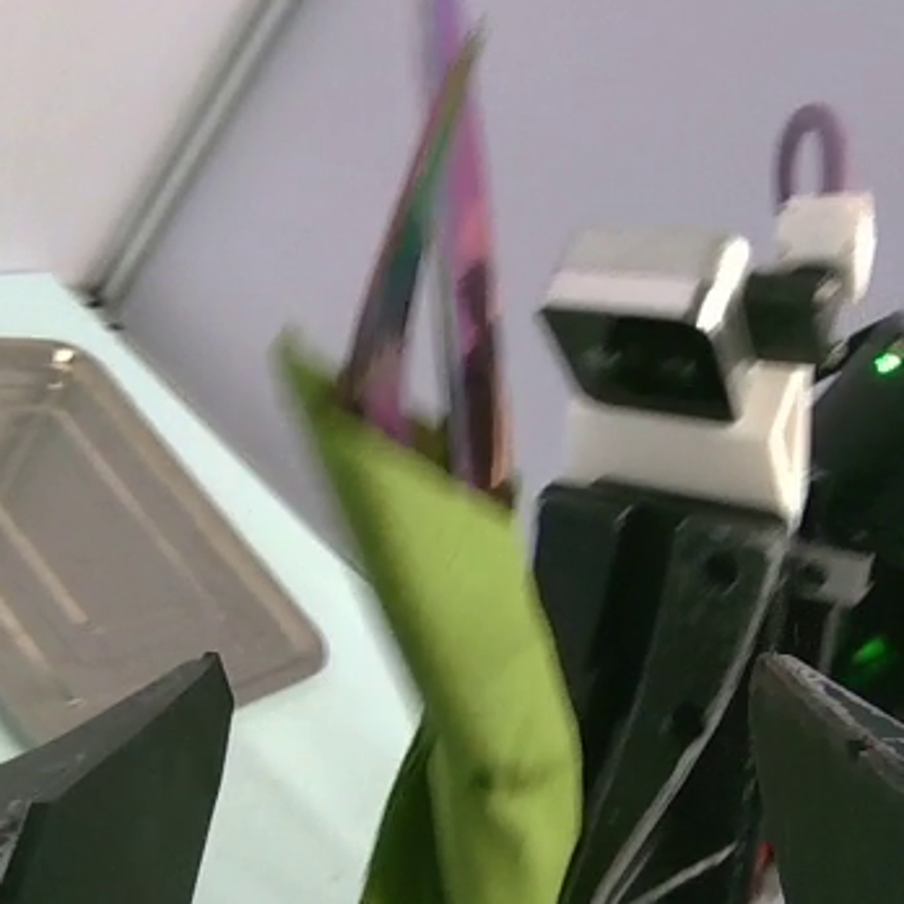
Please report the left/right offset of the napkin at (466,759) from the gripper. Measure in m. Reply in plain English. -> Relative to the jaws, the side-to-side position of the napkin at (466,759) is 0.003 m left.
